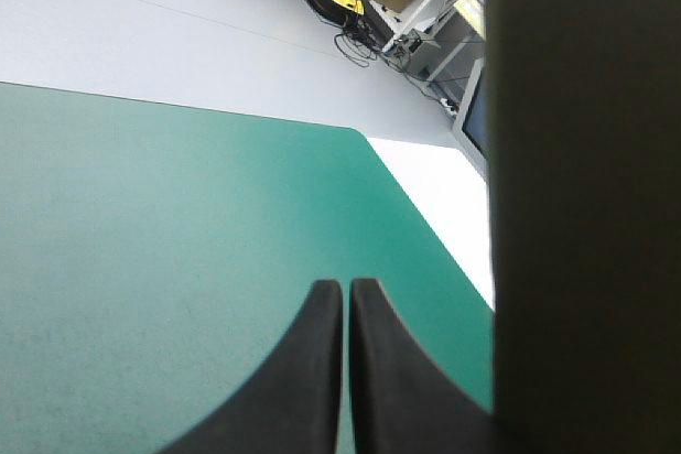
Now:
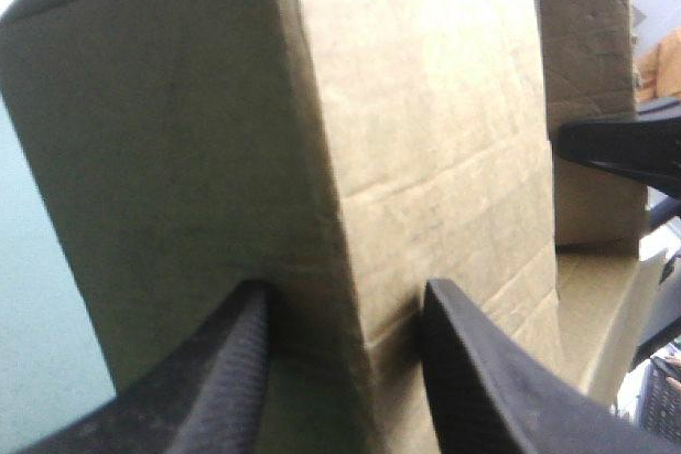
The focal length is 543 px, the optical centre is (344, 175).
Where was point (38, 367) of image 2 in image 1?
[110, 346]
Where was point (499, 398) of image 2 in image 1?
on the gripper
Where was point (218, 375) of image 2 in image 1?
on the gripper
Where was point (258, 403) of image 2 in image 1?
on the gripper
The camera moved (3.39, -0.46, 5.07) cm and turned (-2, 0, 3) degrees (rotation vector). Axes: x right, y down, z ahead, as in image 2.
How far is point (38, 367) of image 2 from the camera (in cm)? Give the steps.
In image 1: (110, 346)
Lens distortion: small
Without the rotation = (110, 346) rotated by (2, 0, -3) degrees = (121, 337)
Disparity in x = 121 - 38 = 83 px
Pixels from centre = 121 - 344 = -223 px
Depth = (focal length × move right - pixels from centre × move ahead) / disparity = (543 × 3.39 - (-223) × 5.07) / 83 = (1840.77 - (-1130.61)) / 83 = 2971.38 / 83 = 35.8 cm
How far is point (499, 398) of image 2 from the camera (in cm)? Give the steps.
In image 1: it moves with the camera, so can't triangulate
Depth ≈ 7.3 cm
